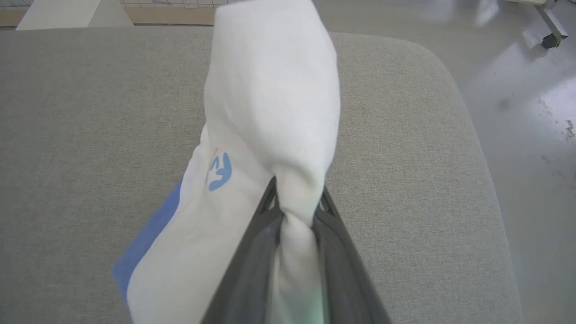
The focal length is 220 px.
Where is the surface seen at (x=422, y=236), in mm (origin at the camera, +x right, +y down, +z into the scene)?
(130, 73, 213)

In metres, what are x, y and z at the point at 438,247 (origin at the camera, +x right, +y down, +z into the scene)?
(0.145, 0.082, 0.211)

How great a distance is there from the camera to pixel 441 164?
0.801 ft

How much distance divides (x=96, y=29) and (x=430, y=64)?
46.3 cm

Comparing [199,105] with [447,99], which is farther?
[447,99]

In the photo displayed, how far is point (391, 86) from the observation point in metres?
0.279

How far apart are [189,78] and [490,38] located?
3.896 feet

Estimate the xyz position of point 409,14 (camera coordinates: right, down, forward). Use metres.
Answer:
(0.493, -0.601, 0.884)

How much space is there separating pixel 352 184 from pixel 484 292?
0.157 m

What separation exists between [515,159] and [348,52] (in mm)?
727

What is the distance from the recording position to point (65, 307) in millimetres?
165

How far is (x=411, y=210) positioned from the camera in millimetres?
222

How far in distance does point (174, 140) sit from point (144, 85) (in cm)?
8.4

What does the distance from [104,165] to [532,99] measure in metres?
1.218

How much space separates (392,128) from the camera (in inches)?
9.99

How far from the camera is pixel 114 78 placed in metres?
0.247

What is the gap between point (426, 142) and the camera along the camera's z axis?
253 millimetres

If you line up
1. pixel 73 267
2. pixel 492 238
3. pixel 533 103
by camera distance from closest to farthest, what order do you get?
pixel 73 267 → pixel 492 238 → pixel 533 103

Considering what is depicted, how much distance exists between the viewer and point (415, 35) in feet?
2.754

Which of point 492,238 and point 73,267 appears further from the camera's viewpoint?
point 492,238

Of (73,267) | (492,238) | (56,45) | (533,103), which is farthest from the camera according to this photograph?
(533,103)

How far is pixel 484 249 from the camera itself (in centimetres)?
21.4
